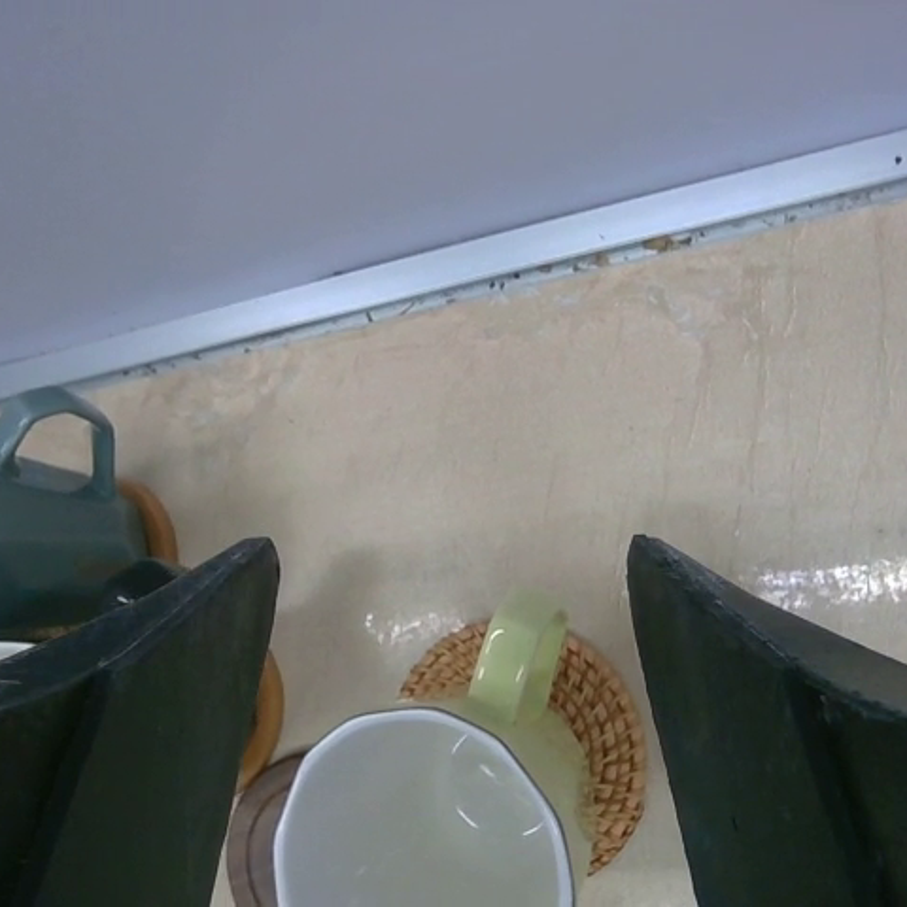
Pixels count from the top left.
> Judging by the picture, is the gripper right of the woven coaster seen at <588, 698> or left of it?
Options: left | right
left
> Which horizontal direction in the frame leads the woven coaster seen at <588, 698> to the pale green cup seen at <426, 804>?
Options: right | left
left
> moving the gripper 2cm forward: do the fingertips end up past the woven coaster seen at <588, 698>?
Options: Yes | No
No
